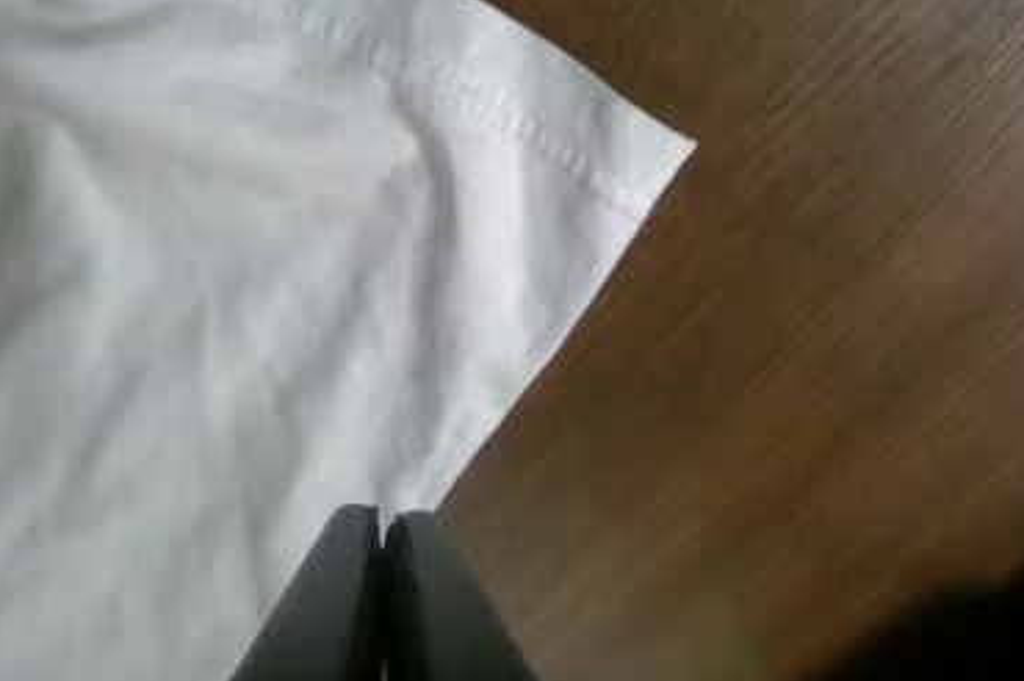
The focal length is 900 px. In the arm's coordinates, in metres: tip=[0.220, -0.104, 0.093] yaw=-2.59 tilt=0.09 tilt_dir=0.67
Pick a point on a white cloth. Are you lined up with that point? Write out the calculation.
White cloth: at (73, 217)
Where the gripper would land: (429, 179)
Gap right in the image ≈ -0.080 m
Gap up in the image ≈ -0.013 m
Image right, in the arm's axes = (cos(yaw), sin(yaw)) = (cos(-2.59), sin(-2.59)) = (-0.852, -0.524)
Image up, in the arm's axes = (-sin(yaw), cos(yaw)) = (0.524, -0.852)
Move = gap right × image right + gap up × image up = -0.080 × (-0.852, -0.524) + (-0.013) × (0.524, -0.852) = (0.061, 0.053) m
Goal = tip + move = (0.220, -0.104) + (0.061, 0.053) = (0.281, -0.051) m
Distance to move = √(0.061² + 0.053²) = 0.081 m
Lined up (within 0.02 m)? 0.081 ≥ 0.02, so no
